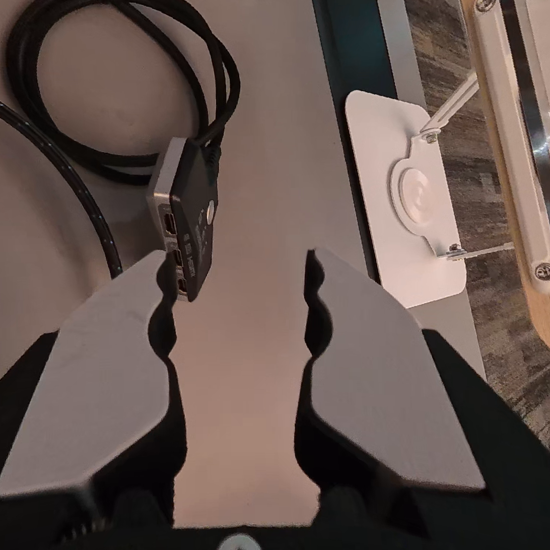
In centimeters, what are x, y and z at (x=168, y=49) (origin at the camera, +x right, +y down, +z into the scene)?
(-7.7, -15.9, 28.1)

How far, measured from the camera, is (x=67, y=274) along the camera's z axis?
219 mm

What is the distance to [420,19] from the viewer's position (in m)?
2.229

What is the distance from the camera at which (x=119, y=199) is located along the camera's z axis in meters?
0.246

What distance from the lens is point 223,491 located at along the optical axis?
259mm

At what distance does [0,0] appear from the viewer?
8.63 inches

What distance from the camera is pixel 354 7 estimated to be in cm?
45.1

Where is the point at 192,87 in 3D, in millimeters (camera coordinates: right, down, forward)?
(-62, -134, 288)

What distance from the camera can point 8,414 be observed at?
0.070 m

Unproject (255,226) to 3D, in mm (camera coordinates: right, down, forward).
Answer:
(-18, -37, 312)

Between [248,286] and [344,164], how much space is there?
0.564 ft

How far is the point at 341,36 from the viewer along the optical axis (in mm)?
426

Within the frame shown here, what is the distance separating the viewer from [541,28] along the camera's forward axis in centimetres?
29.2
